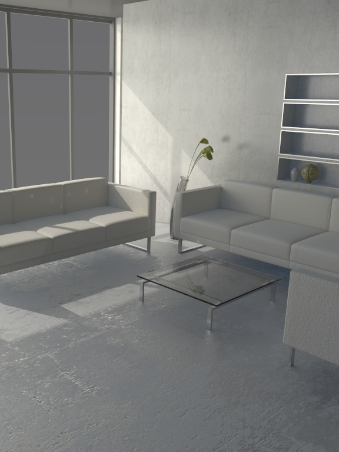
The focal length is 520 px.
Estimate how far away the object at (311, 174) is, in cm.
486.8
